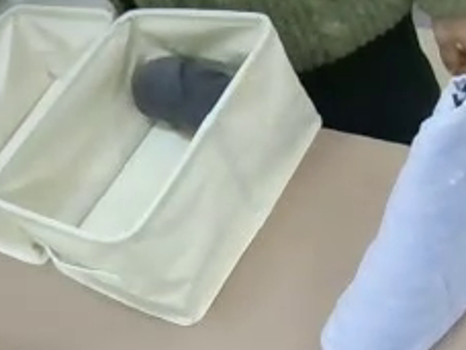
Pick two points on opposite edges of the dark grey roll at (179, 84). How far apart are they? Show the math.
Real span ≈ 8.1 cm
Edge pixels: (164, 123), (191, 56)
Span in the image = √((191 − 164)² + (123 − 56)²) = 72 px
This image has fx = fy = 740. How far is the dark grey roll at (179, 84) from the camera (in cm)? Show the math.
Depth = focal length × real span / span in the image = 740 × 8.1 / 72 = 83.2 cm
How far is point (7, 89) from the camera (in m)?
1.001
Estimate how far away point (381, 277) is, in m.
0.547
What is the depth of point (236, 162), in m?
0.687
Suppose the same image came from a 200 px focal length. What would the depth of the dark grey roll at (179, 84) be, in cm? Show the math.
Depth = focal length × real span / span in the image = 200 × 8.1 / 72 = 22.5 cm
